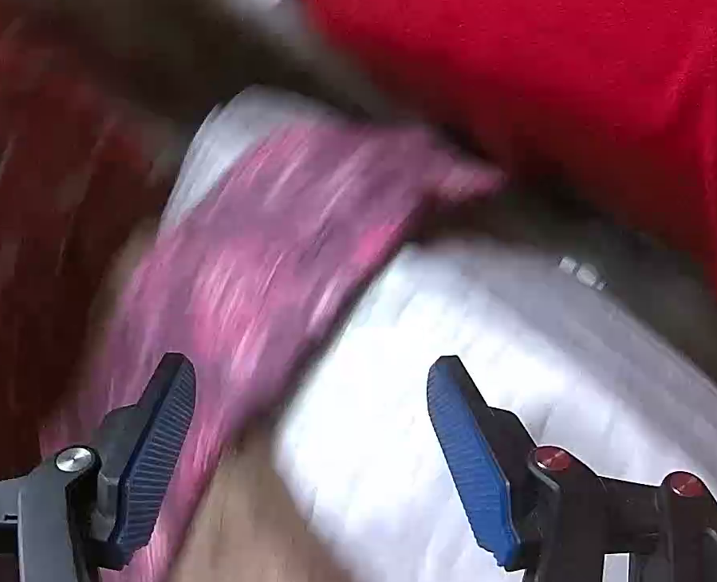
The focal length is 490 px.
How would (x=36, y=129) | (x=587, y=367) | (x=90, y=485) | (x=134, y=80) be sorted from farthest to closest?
(x=134, y=80)
(x=36, y=129)
(x=587, y=367)
(x=90, y=485)

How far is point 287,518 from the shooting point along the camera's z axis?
146 mm

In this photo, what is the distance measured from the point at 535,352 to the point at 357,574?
0.264 feet

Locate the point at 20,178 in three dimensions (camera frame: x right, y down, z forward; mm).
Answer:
(-262, -81, 307)

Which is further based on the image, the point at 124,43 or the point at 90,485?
the point at 124,43

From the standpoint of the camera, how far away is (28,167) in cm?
30.6

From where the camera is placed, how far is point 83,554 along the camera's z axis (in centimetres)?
5.4

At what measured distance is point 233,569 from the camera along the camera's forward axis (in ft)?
0.503

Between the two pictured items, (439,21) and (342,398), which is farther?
(439,21)

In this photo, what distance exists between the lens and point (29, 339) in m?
0.382

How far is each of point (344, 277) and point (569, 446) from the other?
92 mm

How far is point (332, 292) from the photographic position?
16.7cm

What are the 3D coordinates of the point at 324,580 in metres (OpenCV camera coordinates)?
(-0.008, 0.089, 0.131)

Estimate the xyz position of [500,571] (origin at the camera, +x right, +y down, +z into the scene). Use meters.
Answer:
(0.039, 0.075, 0.111)

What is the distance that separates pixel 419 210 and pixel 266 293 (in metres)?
0.066

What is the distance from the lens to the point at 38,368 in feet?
1.315

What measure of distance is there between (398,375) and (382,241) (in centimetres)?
4.6

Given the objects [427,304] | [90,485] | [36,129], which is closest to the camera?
[90,485]

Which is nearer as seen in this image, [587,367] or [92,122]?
[587,367]

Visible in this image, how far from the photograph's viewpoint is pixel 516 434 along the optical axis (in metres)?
0.089

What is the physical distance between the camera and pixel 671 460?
9.3 cm

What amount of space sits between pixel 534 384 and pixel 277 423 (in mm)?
89

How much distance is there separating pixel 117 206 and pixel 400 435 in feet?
1.069
